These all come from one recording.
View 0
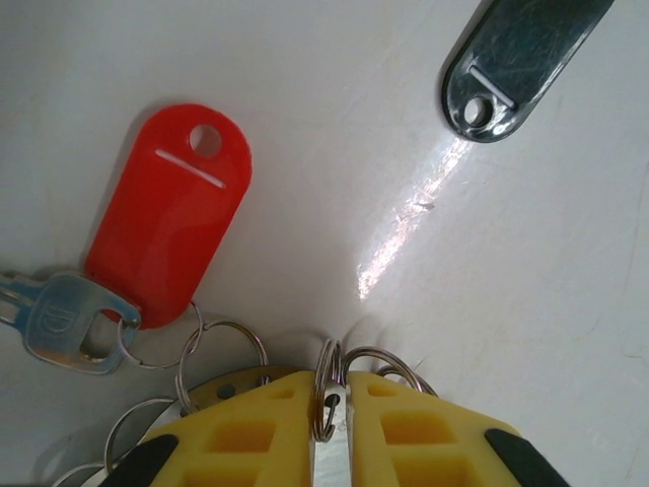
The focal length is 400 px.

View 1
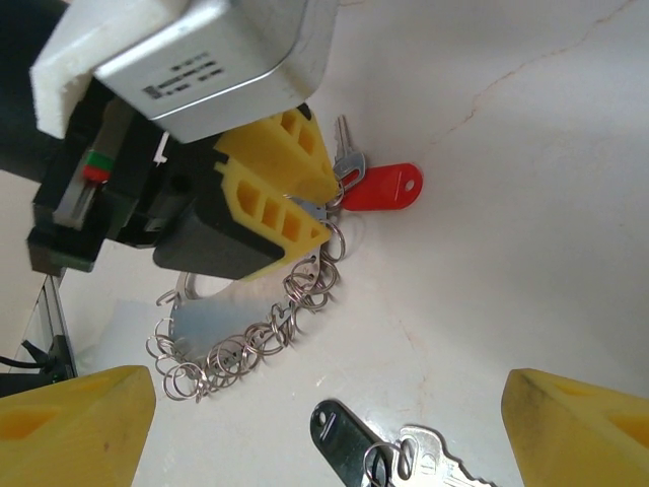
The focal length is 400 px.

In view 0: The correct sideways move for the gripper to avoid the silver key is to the right.
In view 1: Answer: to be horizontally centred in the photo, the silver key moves left.
